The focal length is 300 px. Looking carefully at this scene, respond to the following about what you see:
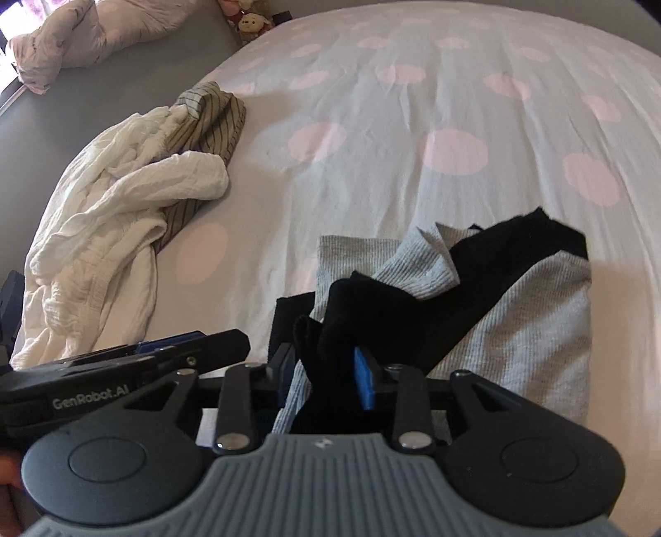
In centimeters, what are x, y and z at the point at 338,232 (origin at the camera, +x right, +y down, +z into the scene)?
(1.1, -3.7, 24.7)

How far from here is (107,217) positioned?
277 millimetres

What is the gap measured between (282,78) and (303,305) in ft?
1.43

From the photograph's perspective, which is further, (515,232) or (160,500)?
(515,232)

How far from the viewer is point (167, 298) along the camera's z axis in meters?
0.27

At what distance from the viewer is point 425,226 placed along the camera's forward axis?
226 mm

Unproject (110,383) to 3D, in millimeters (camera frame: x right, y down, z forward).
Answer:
(-77, 38, 87)

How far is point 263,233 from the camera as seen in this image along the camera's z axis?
27.2 centimetres

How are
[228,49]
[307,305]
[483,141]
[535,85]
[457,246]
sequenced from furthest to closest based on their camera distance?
[228,49] → [535,85] → [483,141] → [307,305] → [457,246]

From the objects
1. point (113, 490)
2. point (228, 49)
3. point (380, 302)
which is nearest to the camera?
point (113, 490)

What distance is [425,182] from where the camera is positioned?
0.810 feet

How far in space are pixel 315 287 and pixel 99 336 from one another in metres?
0.24

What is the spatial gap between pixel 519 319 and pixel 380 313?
0.08 meters

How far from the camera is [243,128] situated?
1.268 ft

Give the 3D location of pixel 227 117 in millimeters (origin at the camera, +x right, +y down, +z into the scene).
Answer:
(-139, -230, 386)

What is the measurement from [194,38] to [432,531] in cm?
195.1

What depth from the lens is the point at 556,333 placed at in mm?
135

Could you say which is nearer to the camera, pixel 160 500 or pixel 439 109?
pixel 160 500

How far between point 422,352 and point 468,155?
0.20 metres

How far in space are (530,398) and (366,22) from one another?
2.580 ft

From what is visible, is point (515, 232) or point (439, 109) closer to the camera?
point (515, 232)

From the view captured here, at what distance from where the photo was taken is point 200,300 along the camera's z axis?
10.06 inches

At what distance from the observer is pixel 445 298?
6.39 inches
